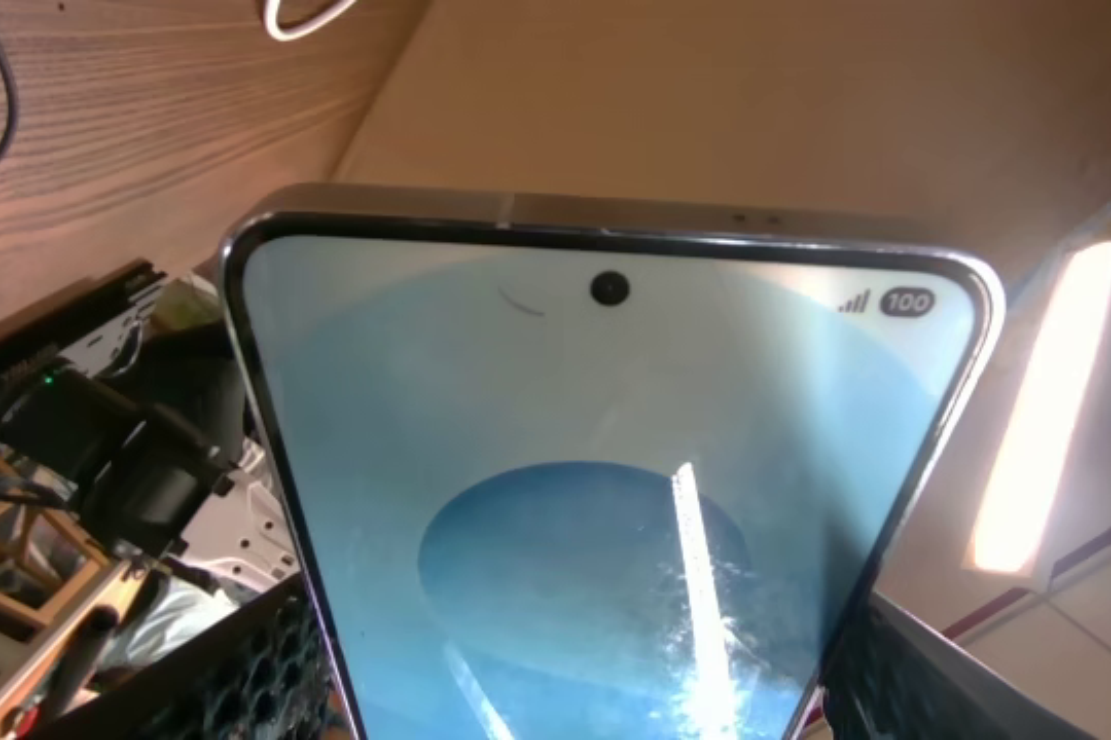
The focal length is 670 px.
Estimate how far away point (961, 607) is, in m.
2.32
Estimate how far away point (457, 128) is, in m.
0.84
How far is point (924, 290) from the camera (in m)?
0.07
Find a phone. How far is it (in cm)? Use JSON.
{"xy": [610, 399], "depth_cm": 7.2}
